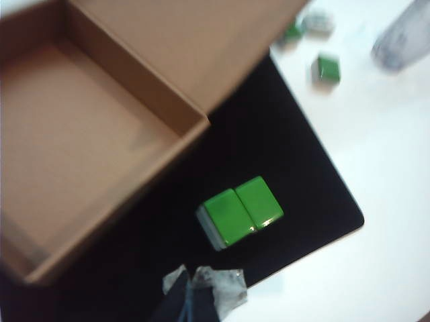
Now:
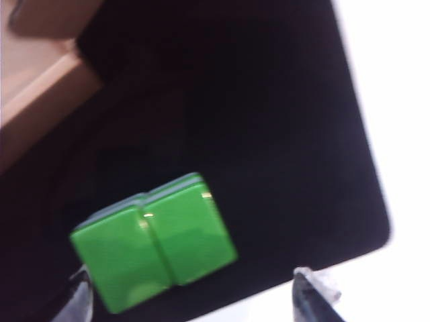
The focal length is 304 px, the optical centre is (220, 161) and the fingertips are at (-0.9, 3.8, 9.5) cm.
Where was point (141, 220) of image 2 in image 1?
[236, 196]
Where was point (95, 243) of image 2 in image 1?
[216, 206]
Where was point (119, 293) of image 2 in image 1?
[229, 230]
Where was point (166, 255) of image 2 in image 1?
[250, 212]
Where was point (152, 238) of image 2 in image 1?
[242, 204]
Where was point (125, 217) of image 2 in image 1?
[229, 195]
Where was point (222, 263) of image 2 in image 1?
[277, 216]
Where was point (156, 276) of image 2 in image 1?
[247, 222]
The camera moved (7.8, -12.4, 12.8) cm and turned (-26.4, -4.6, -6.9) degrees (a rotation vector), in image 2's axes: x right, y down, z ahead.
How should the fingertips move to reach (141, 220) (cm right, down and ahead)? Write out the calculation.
In image 1: (236, 196)
Lens distortion: small
Corrected for the turn = (236, 196) rotated by (26.4, 4.6, 6.9) degrees = (267, 55)
Parallax in y = 55 - 220 = -165 px
Pixels from centre = 55 - 161 = -106 px
Depth = (focal length × move down - pixels from centre × move ahead) / parallax = (304 × (-12.4) - (-106) × 12.8) / (-165) = (-3769.6 - (-1356.8)) / (-165) = -2412.8 / (-165) = 14.6 cm
Right of the camera = (x - centre x) × depth / focal length = (141 - 220) × 14.6 / 304 = -3.8 cm
Down from the camera = (y - centre y) × depth / focal length = (220 - 161) × 14.6 / 304 = 2.8 cm
Offset = (right, down, depth) - fingertips = (-3.8, 2.8, 14.6) - (-0.9, 3.8, 9.5) = (-2.9, -1.0, 5.1) cm
Would the fingertips close on that exact spot? no
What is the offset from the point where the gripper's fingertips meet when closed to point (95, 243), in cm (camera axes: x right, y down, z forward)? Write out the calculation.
In image 1: (216, 206)
Lens distortion: small
Corrected for the turn = (216, 206) rotated by (26.4, 4.6, 6.9) degrees = (244, 63)
Parallax in y = 63 - 243 = -180 px
Pixels from centre = 63 - 161 = -98 px
Depth = (focal length × move down - pixels from centre × move ahead) / parallax = (304 × (-12.4) - (-98) × 12.8) / (-180) = (-3769.6 - (-1254.4)) / (-180) = -2515.2 / (-180) = 14.0 cm
Right of the camera = (x - centre x) × depth / focal length = (95 - 220) × 14.0 / 304 = -5.8 cm
Down from the camera = (y - centre y) × depth / focal length = (243 - 161) × 14.0 / 304 = 3.8 cm
Offset = (right, down, depth) - fingertips = (-5.8, 3.8, 14.0) - (-0.9, 3.8, 9.5) = (-4.9, 0.0, 4.5) cm
Would the fingertips close on that exact spot? no
